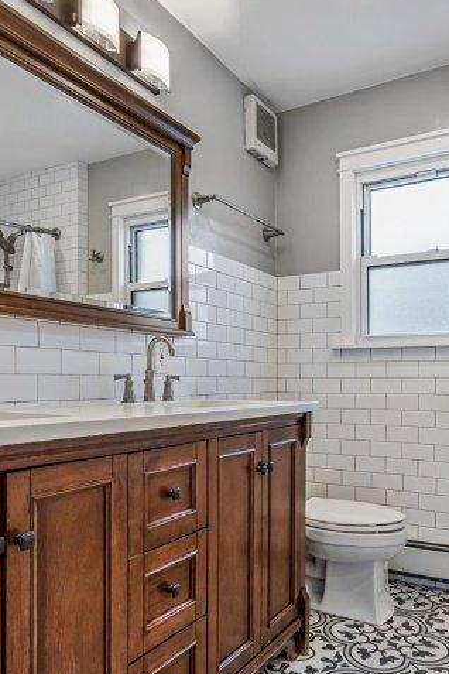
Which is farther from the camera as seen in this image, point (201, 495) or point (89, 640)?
point (201, 495)

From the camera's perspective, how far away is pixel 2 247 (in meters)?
1.60

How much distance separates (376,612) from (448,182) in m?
2.02

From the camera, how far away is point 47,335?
5.67ft

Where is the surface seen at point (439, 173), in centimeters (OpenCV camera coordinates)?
(109, -83, 267)

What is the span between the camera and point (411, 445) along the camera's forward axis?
2.64 m

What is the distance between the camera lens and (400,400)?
2683mm

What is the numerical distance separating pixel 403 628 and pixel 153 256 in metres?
1.79

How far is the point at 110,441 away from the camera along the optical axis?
1.19 meters

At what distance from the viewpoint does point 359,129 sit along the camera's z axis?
285 centimetres

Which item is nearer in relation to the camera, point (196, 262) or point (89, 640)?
point (89, 640)

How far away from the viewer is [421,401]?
2624mm

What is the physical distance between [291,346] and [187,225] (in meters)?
1.05

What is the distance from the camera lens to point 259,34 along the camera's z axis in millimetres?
2417

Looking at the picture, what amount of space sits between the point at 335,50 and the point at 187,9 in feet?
2.37

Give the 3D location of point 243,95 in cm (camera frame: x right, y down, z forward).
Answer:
(10, -126, 282)

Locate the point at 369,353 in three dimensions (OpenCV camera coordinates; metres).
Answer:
(0.75, 0.09, 2.78)

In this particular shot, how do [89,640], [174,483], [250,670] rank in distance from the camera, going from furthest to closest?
1. [250,670]
2. [174,483]
3. [89,640]

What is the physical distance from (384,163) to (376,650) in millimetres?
2201

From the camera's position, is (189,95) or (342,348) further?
(342,348)

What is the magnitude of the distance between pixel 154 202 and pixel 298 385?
4.43 ft

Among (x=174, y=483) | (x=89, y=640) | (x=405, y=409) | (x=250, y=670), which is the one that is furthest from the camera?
(x=405, y=409)

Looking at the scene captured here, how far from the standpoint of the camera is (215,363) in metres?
2.54
